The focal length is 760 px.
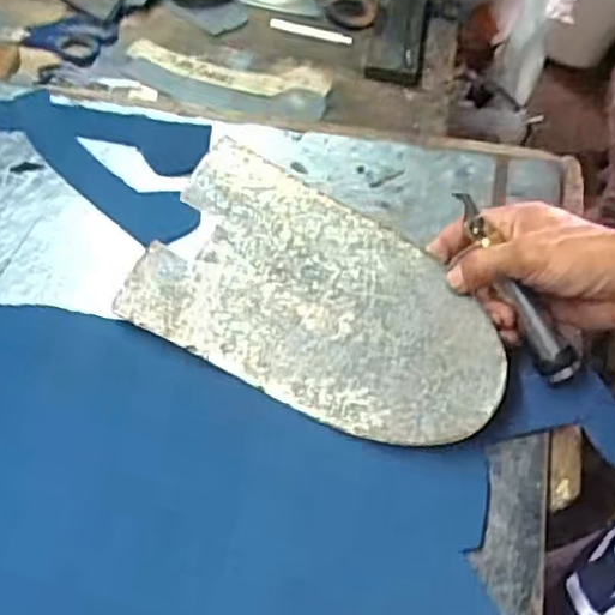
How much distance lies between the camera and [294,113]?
738mm

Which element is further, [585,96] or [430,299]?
[585,96]

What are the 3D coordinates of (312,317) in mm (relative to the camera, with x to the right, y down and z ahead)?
(3, 7, 521)

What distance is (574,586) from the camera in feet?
1.759

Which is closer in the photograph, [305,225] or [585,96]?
[305,225]

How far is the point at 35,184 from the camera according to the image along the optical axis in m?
0.632

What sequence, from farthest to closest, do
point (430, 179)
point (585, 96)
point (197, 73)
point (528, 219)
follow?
point (585, 96)
point (197, 73)
point (430, 179)
point (528, 219)

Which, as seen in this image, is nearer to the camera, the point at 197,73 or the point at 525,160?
the point at 525,160

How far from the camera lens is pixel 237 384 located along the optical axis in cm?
51.4

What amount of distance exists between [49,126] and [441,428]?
0.434m

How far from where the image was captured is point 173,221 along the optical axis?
2.003ft

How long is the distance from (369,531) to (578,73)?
2071mm

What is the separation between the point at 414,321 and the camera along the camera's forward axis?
51.4 centimetres

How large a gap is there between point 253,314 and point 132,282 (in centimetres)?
9.3

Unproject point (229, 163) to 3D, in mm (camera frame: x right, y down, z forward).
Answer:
(-57, -105, 557)

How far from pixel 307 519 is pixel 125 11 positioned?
1.953ft

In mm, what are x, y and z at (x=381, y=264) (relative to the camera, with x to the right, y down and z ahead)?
(51, -30, 525)

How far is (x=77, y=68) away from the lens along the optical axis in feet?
2.494

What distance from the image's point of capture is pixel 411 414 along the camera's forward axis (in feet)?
1.629

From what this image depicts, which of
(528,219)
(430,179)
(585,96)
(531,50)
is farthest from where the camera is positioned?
(585,96)

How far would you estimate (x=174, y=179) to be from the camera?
638 mm

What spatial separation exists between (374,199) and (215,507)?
0.946 feet

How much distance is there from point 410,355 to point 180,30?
0.483m
